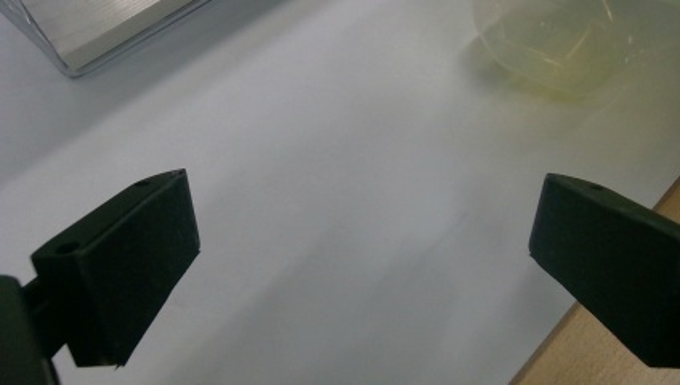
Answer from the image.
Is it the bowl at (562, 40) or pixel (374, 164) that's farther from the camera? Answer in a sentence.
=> Looking at the bowl at (562, 40) and pixel (374, 164), the one further back is the bowl at (562, 40).
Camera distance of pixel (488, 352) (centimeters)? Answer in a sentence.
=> Pixel (488, 352) has a depth from the camera of 11.1 cm.
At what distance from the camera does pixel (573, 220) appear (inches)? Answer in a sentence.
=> The range from the camera to pixel (573, 220) is 2.9 in.
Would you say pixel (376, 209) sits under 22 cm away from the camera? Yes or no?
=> Yes
